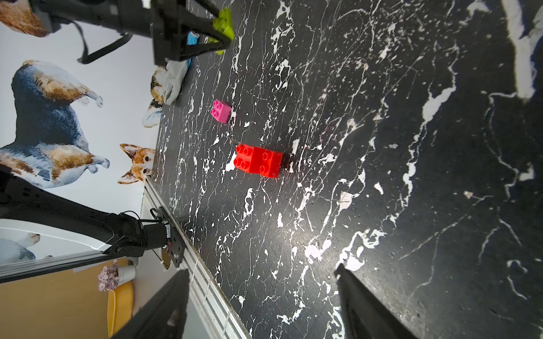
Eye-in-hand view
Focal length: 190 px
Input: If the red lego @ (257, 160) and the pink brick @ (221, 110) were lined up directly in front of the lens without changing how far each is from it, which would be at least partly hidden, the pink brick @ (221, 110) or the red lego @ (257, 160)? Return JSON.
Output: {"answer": "the pink brick"}
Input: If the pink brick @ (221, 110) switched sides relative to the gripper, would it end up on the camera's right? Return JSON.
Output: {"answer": "yes"}
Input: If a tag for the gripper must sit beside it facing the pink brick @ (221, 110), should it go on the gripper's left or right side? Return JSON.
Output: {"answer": "left"}
